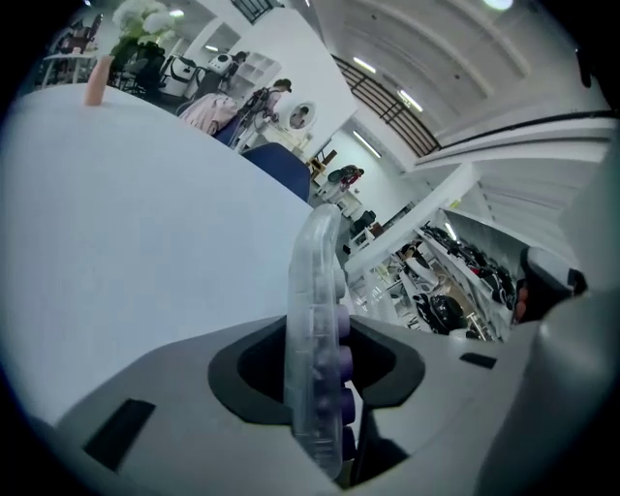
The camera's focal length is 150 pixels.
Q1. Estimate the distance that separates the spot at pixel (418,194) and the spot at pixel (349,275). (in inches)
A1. About 166.6 in apart.

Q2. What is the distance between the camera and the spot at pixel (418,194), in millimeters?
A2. Maybe 4104 mm.

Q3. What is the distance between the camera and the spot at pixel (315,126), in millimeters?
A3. The camera is 2161 mm from the spot at pixel (315,126).

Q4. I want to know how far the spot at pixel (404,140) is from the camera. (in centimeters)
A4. 297.3 cm from the camera.

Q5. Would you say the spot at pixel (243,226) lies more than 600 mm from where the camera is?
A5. no

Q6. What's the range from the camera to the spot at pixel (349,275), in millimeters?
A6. That's 2081 mm.

